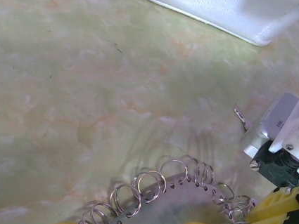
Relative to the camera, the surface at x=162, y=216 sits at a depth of 214 mm.
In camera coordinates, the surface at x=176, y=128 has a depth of 264 mm.
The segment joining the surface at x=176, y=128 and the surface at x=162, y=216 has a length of 84 mm.
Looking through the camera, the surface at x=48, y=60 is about 225 mm away.
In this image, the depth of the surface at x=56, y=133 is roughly 200 mm.
